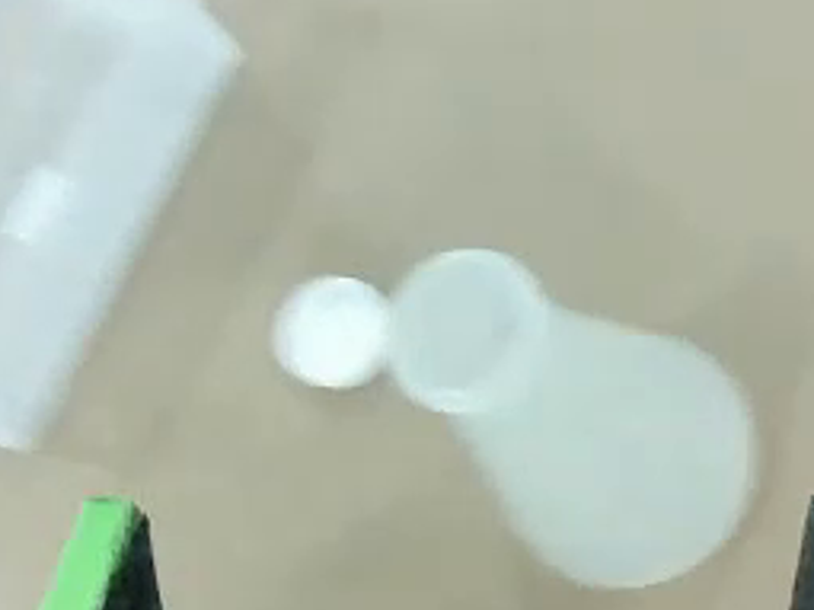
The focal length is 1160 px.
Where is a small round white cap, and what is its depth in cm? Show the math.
Location: (330, 330)
Endpoints: (331, 276), (331, 388)
Size in pixels = 388 - 276 = 112 px
Physical size ~ 5.5 cm
Depth = focal length * physical size / size in pixels = 1160 * 5.5 / 112 = 57.0 cm
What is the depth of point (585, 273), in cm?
50.7
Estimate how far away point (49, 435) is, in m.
0.612
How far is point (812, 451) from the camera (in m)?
0.426
